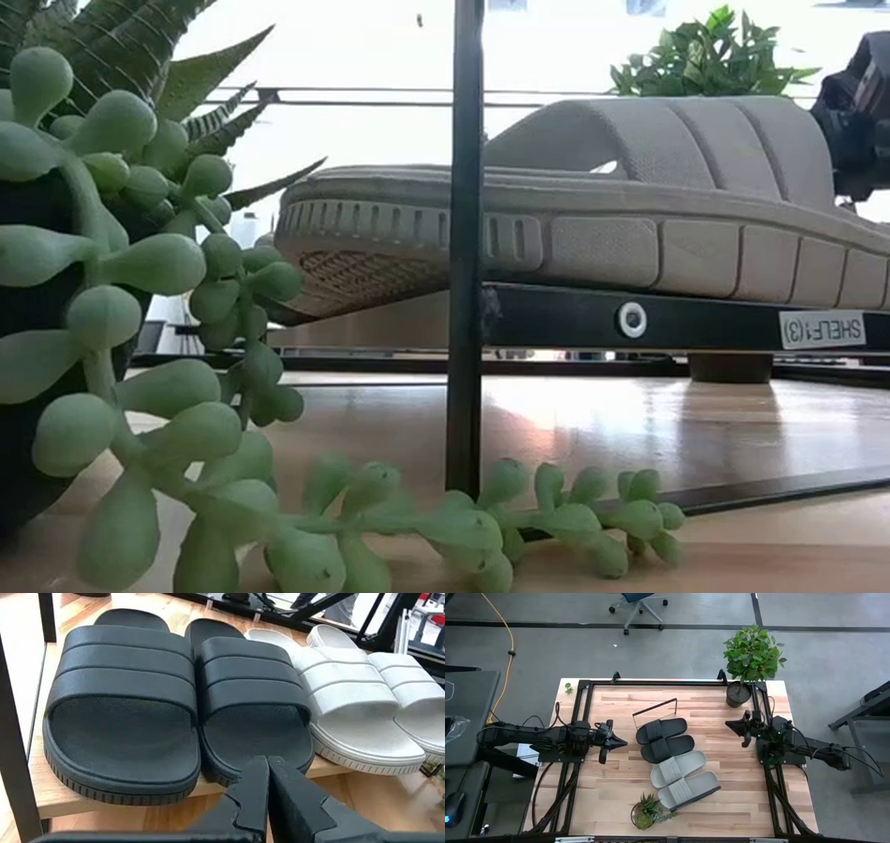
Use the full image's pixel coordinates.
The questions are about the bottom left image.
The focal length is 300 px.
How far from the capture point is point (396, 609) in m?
0.641

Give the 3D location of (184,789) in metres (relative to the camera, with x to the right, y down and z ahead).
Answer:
(-0.021, 0.040, 0.174)

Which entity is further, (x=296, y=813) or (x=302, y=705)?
(x=302, y=705)

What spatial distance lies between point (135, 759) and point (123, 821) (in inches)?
2.95

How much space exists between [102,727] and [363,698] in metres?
0.205

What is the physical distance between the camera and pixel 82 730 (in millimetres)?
184

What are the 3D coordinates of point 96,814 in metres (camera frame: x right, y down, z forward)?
(-0.092, 0.070, 0.227)

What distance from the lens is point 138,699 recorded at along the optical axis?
0.610ft

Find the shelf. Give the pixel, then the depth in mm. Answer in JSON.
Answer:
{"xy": [56, 794], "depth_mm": 177}

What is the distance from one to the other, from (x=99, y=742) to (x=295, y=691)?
143 millimetres

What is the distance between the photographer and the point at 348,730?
0.252 m

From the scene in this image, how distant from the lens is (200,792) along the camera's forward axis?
0.206 meters

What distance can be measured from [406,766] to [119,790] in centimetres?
21.4

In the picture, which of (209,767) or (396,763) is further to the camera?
(396,763)

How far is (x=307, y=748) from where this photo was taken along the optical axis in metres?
0.227

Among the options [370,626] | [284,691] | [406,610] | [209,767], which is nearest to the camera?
[209,767]

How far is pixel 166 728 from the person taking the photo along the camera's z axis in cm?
19.9

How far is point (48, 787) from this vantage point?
0.590 ft
